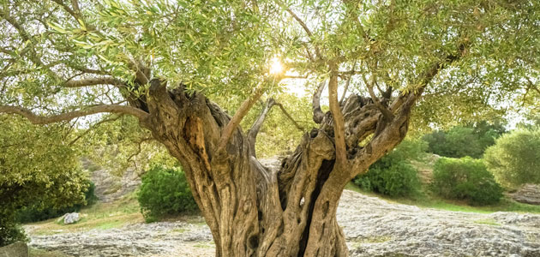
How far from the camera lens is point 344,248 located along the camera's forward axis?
862 centimetres

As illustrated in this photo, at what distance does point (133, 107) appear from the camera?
23.6 feet

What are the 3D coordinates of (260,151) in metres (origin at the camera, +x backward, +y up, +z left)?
(-14.16, -0.82, 0.36)

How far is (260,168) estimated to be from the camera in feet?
29.7

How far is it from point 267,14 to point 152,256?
937cm

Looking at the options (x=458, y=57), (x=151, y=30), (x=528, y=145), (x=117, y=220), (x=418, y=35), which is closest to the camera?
(x=151, y=30)

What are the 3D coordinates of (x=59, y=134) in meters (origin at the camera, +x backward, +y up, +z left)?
(-8.52, -0.14, 4.57)

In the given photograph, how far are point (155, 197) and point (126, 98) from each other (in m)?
15.5

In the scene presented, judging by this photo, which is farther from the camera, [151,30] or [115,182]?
[115,182]

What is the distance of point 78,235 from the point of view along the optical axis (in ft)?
57.2

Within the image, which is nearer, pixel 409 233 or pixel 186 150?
pixel 186 150

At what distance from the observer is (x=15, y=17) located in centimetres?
688

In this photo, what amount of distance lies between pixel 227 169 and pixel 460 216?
1347cm

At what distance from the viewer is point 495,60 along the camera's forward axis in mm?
5258

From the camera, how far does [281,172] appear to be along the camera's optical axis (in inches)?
351

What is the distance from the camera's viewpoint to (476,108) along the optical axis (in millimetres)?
7828

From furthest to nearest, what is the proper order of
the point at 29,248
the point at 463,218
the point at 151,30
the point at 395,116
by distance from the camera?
the point at 463,218
the point at 29,248
the point at 395,116
the point at 151,30

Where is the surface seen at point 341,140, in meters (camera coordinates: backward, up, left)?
(-7.22, -0.21, -1.32)

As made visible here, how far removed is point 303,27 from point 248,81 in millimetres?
1141

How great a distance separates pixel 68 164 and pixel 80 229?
14538 millimetres

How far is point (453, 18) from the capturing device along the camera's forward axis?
16.9 ft

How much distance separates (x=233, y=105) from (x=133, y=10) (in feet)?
18.9

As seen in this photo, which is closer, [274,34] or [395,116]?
[274,34]
